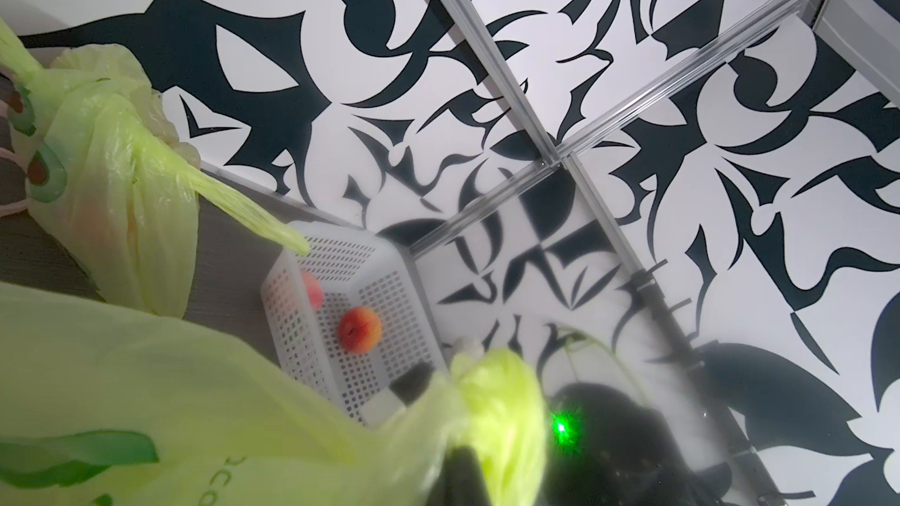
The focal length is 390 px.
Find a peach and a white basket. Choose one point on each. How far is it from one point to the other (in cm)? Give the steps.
Peach: pixel (359, 325), depth ≈ 59.9 cm
White basket: pixel (356, 264), depth ≈ 66.9 cm
Difference in the image plane ≈ 8.7 cm
Depth difference = 66.9 − 59.9 = 7.0 cm
Total distance = √(difference in the image plane² + depth difference²) = √(8.7² + 7.0²) = 11.2 cm
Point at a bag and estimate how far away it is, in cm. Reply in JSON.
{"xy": [114, 177], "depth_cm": 28.8}
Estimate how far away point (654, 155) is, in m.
0.837
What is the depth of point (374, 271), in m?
0.696
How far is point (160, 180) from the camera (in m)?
0.314
